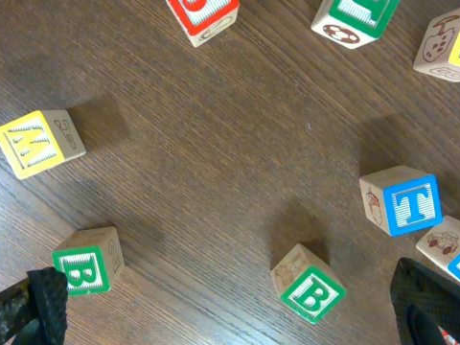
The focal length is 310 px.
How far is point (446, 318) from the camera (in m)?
0.066
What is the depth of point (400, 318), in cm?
8.5
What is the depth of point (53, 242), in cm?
21.3
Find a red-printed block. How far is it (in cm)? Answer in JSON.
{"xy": [205, 15], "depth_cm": 15.6}
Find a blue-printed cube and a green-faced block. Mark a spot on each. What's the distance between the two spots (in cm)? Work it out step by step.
Blue-printed cube: at (399, 190), depth: about 17.4 cm
Green-faced block: at (88, 257), depth: about 18.2 cm
Gap across the image: about 18.2 cm
Depth gap = 18.2 - 17.4 = 0.8 cm
Total distance = sqrt(gap across the image^2 + depth gap^2) = sqrt(18.2^2 + 0.8^2) = 18.2 cm
